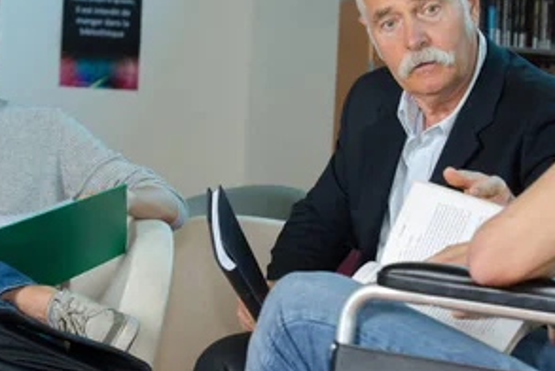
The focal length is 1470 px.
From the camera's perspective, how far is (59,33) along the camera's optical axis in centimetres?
875

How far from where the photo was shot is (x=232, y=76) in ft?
29.6

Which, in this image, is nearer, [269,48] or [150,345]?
[150,345]

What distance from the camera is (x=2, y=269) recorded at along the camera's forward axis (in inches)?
113

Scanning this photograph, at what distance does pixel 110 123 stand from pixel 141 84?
12.2 inches

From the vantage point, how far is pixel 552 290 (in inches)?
64.7

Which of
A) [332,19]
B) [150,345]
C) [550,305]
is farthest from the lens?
[332,19]

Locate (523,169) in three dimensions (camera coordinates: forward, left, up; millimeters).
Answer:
(2580, -429, 28)

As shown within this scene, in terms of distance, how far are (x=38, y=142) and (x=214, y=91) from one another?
5.54 meters

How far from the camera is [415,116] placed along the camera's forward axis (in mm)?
2757

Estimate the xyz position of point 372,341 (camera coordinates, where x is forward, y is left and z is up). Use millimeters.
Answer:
(1813, -116, -191)

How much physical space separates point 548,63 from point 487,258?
4.91m

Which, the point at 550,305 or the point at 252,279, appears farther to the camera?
the point at 252,279

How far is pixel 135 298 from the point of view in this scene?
10.2 feet

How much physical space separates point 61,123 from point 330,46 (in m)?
4.42

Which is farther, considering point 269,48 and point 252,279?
point 269,48

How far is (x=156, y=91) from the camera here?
890 centimetres

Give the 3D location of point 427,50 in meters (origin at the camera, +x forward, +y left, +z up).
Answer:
(2.63, -0.27, 0.24)

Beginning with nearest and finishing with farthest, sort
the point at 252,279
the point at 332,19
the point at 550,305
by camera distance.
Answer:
the point at 550,305 < the point at 252,279 < the point at 332,19

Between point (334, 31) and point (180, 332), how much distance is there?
440 cm

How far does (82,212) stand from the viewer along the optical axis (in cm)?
293

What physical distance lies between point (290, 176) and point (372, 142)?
17.9ft

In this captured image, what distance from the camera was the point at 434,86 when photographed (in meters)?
2.64
